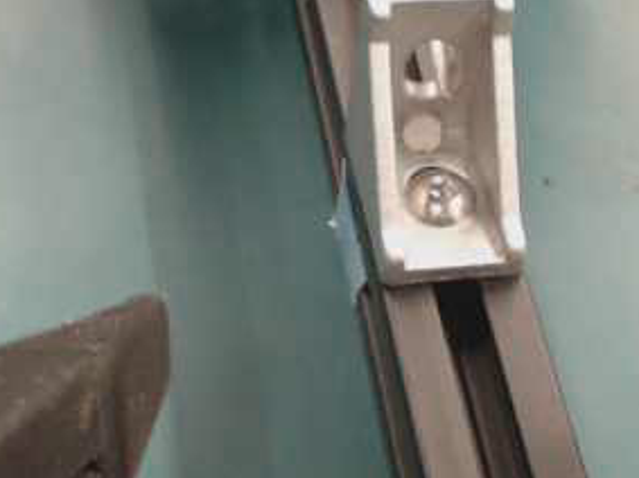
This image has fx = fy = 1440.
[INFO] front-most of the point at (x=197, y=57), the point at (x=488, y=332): The point at (x=488, y=332).
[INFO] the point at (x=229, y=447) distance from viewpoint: 210 millimetres.
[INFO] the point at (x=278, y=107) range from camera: 256 millimetres.
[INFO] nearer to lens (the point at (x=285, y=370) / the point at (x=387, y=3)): The point at (x=387, y=3).
